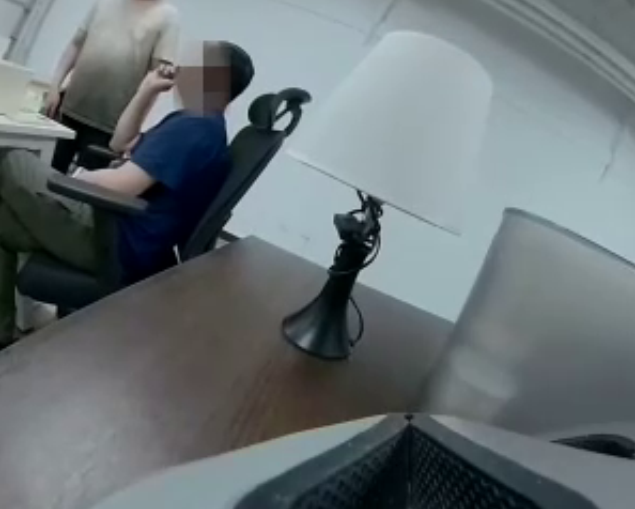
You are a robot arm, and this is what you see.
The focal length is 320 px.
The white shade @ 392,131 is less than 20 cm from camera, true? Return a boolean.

False

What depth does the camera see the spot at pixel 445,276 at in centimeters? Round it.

263 cm.

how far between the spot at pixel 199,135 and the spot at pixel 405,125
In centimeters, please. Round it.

80 cm.

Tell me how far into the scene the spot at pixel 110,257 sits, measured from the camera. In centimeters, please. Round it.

75 cm.

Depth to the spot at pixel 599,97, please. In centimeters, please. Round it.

204 cm.

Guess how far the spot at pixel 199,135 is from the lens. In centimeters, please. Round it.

90 cm.

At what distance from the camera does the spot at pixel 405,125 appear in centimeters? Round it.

26 cm.

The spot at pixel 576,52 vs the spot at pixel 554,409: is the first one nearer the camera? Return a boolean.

False

